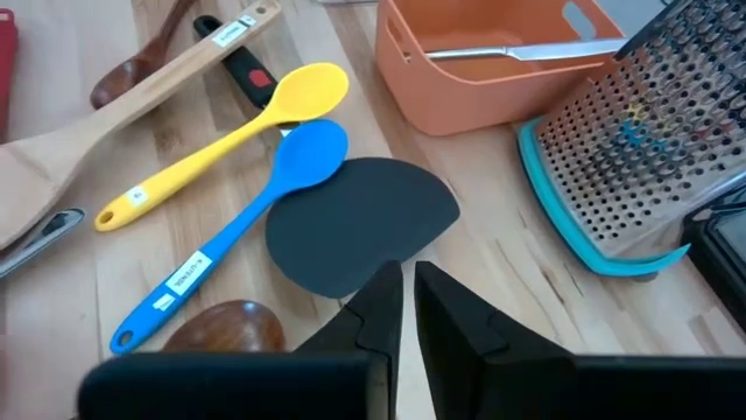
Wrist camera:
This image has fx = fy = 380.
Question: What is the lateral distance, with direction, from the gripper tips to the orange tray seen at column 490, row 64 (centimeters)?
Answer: right 10.2

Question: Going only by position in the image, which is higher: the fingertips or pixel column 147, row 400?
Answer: The fingertips.

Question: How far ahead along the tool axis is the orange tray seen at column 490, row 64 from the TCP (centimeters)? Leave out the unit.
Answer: 29.6

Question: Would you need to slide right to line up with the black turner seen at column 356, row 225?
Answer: Nope.

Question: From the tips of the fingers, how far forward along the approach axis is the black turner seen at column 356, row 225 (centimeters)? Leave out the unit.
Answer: 13.4

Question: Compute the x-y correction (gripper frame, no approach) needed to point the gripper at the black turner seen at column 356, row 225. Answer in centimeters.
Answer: left 2.2; down 4.1

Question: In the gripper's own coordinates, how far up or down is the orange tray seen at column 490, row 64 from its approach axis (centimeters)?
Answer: up 6.0

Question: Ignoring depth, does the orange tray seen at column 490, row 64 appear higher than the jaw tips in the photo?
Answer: Yep.

